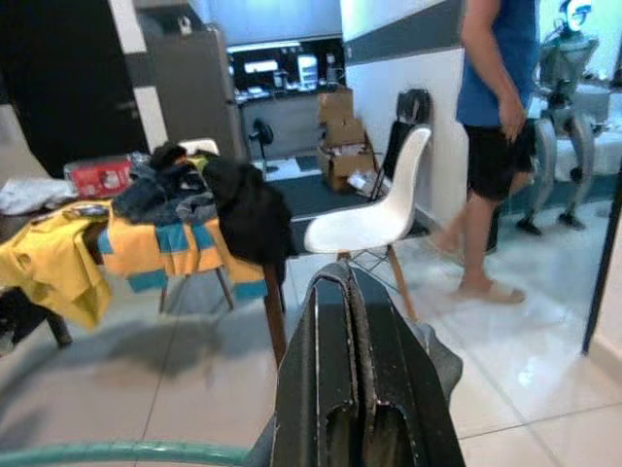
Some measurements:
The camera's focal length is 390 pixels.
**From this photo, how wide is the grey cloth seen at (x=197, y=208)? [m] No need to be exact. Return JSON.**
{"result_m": 0.09}

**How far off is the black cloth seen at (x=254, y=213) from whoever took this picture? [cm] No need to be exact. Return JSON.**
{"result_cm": 95}

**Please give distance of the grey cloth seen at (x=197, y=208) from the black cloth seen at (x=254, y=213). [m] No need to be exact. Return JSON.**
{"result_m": 0.13}

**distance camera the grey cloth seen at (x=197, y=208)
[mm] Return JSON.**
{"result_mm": 932}

